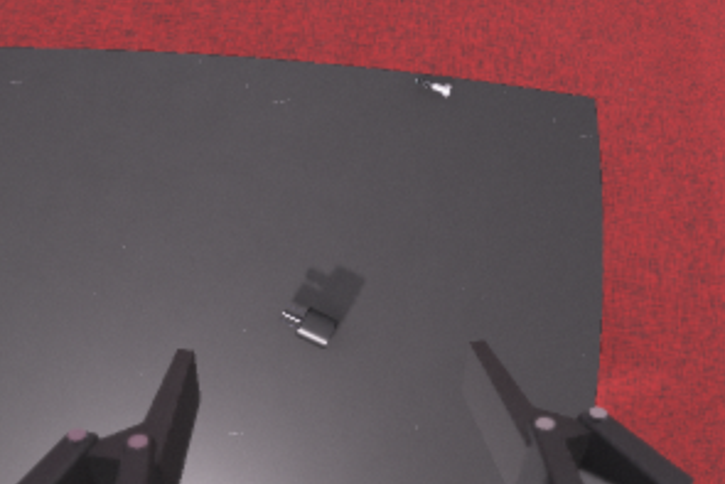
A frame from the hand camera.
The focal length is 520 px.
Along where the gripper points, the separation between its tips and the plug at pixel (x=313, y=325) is 20.6 cm.
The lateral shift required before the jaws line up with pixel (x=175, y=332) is 11.2 cm to the left.
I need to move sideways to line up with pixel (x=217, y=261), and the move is 7.7 cm to the left.
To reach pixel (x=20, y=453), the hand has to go left.
